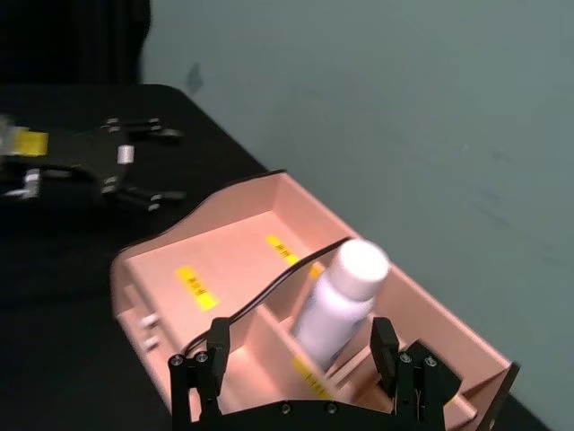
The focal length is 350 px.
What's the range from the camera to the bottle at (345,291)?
0.23 meters
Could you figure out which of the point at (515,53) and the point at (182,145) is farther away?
the point at (182,145)
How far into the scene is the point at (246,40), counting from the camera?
0.62 meters
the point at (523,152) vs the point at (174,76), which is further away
the point at (174,76)
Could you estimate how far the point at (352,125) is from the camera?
0.50 meters
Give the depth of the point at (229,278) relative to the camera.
0.32 meters
